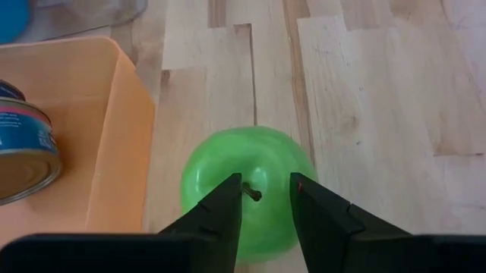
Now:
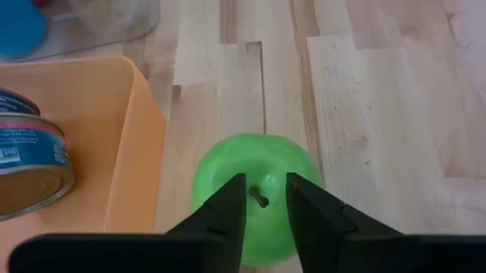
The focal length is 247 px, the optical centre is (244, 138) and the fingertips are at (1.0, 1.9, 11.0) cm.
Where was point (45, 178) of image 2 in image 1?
[31, 163]
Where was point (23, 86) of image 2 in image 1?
[7, 71]
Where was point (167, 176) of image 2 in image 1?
[157, 161]
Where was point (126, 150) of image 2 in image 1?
[110, 131]
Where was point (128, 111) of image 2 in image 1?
[112, 93]
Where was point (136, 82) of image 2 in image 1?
[120, 63]
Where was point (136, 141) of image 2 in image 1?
[121, 123]
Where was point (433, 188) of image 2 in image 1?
[423, 167]
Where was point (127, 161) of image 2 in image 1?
[112, 142]
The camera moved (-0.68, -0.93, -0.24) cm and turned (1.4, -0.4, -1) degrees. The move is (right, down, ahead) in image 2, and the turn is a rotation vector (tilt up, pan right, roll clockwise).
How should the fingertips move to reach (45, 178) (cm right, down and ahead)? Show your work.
Match in image 1: (31, 163)
Lens distortion: small
Without the rotation = (31, 163) rotated by (-1.4, 0.4, 1) degrees = (33, 165)
Shift in y = 165 - 178 = -13 px
Pixels from centre = 165 - 138 = 27 px
Depth = (focal length × move down - pixels from centre × move ahead) / shift = (247 × (-0.93) - 27 × (-0.24)) / (-13) = (-229.71 - (-6.48)) / (-13) = -223.23 / (-13) = 17.2 cm
Right of the camera ≈ -14.1 cm
Down from the camera ≈ 2.8 cm
From the fingertips = (right, down, depth) - fingertips = (-14.1, 2.8, 17.2) - (1.0, 1.9, 11.0) = (-15.1, 0.9, 6.2) cm
Between the fingers? no
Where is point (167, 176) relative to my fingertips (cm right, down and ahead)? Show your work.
Match in image 1: (157, 161)
Lens distortion: small, but there's too little parallax to triangulate reliably
Estimated depth ≈ 20.6 cm
Right of the camera = (x - centre x) × depth / focal length = (167 - 244) × 20.6 / 247 = -6.4 cm
Down from the camera = (y - centre y) × depth / focal length = (176 - 138) × 20.6 / 247 = 3.2 cm
From the fingertips = (right, down, depth) - fingertips = (-6.4, 3.2, 20.6) - (1.0, 1.9, 11.0) = (-7.4, 1.3, 9.6) cm
Between the fingers? no
